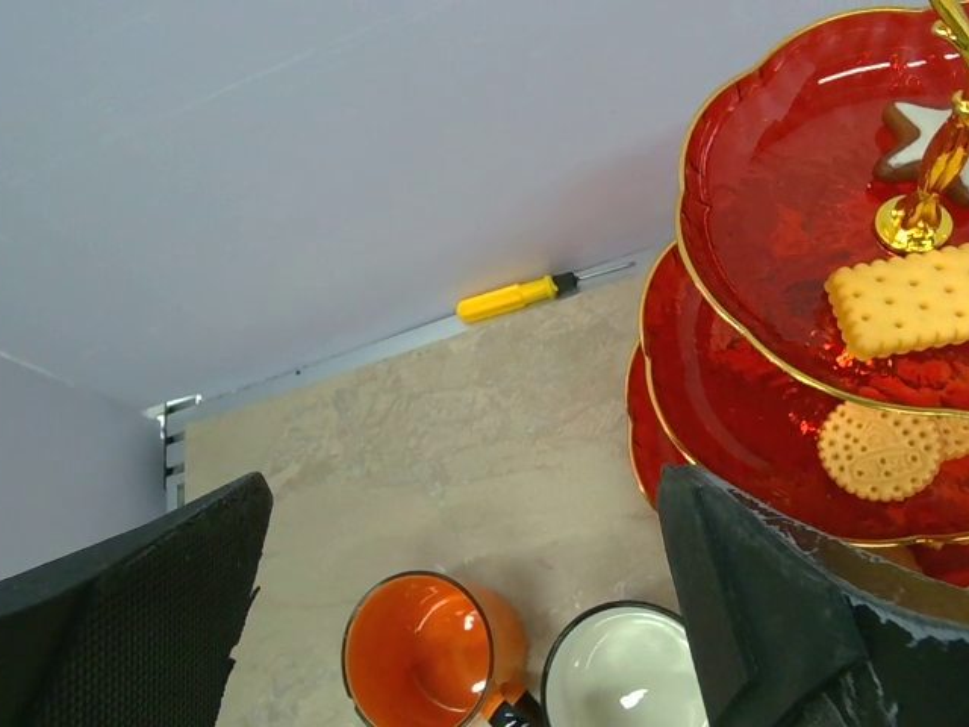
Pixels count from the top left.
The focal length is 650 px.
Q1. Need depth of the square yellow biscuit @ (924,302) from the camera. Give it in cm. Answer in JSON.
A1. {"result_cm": 19.8}

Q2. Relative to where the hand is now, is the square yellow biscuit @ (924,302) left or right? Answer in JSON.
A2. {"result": "right"}

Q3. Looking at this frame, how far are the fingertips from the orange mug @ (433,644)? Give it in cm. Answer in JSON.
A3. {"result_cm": 32.2}

